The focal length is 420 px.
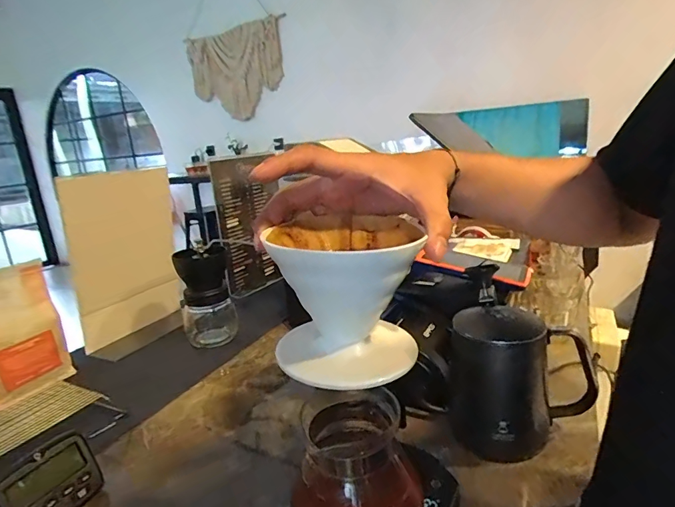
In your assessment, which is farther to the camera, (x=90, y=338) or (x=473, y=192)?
(x=90, y=338)

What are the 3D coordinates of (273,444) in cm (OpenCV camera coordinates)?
(-7.2, 21.2, 46.8)

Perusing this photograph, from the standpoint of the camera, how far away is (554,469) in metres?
0.404

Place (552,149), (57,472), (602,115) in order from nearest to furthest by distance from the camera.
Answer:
(57,472), (602,115), (552,149)

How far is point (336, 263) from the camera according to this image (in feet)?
0.802

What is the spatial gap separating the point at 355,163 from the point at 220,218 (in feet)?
2.184

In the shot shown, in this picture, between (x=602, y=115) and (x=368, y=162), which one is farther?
(x=602, y=115)

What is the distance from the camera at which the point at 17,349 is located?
1.949ft

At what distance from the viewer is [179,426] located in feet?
1.700

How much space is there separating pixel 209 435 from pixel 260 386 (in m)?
0.103

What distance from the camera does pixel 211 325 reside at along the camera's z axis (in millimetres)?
752

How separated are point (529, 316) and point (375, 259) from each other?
0.243 metres

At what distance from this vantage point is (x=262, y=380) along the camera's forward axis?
1.962 ft

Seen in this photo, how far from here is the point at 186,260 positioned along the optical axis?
68.2 cm

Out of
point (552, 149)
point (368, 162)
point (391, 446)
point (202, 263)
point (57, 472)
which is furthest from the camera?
point (552, 149)

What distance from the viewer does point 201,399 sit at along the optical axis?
0.563m

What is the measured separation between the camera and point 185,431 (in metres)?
0.510

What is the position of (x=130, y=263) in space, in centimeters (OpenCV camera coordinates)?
(-59.5, 3.0, 121.0)

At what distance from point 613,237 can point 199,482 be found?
466 mm

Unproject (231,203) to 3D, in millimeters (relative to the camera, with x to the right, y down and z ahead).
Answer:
(-234, -111, 926)

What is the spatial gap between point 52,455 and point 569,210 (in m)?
0.532

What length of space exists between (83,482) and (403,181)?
1.359 feet

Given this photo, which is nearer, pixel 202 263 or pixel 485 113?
pixel 202 263
